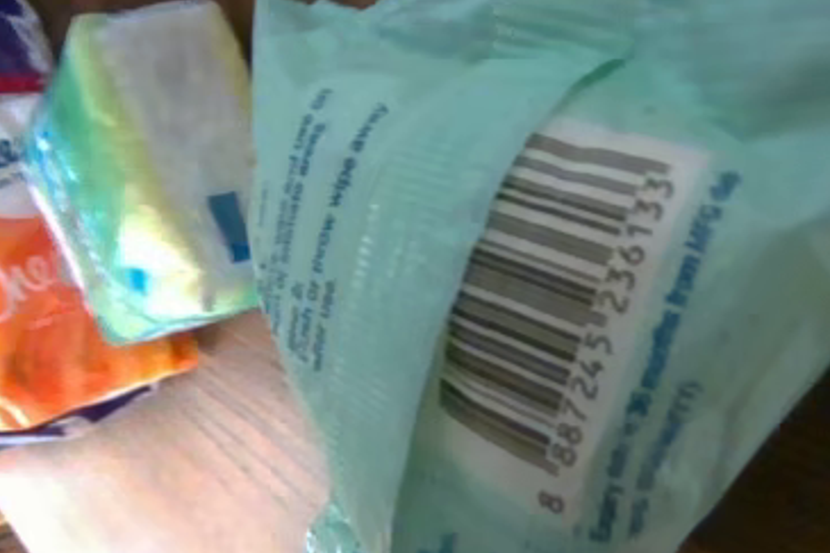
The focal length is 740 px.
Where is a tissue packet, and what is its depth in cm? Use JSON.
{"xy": [137, 144], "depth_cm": 11.9}
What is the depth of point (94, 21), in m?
0.117
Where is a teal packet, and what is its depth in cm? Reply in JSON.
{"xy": [612, 185], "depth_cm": 6.0}
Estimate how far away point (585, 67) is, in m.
0.068
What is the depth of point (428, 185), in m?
0.068
